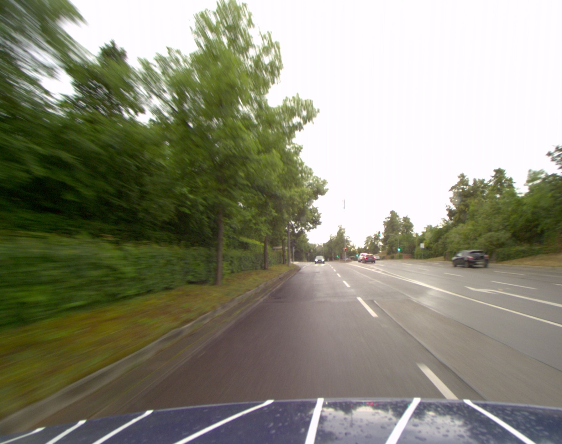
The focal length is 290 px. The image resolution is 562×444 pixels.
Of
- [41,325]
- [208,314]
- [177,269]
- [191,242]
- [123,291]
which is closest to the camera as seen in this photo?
[41,325]

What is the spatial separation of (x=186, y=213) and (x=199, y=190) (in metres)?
4.02

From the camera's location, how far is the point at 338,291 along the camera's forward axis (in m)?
11.2

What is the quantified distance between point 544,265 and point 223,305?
2084 centimetres

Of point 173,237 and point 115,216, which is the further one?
point 173,237

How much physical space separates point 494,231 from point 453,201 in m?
19.6

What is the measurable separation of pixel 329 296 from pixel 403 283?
4.76 meters

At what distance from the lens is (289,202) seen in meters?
12.6

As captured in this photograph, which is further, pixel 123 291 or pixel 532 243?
pixel 532 243

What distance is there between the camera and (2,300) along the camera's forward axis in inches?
160

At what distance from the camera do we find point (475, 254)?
19.8 m

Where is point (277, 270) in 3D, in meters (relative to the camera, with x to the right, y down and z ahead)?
(-0.14, 3.72, 21.73)

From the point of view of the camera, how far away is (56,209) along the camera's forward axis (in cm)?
999

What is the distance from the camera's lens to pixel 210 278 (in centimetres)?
1109

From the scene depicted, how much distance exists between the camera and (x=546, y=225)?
19.5 metres

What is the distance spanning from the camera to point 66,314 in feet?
16.3

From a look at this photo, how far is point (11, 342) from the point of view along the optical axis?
415cm

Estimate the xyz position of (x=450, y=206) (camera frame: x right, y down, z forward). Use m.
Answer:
(26.63, -2.47, 41.81)

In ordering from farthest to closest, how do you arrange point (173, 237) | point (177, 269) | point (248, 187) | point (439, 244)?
point (439, 244), point (173, 237), point (248, 187), point (177, 269)

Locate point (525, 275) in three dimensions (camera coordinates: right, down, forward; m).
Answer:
(12.73, 2.70, 12.97)

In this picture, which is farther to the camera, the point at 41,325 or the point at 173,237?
the point at 173,237

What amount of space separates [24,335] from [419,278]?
48.6 feet

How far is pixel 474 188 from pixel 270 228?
3774 centimetres
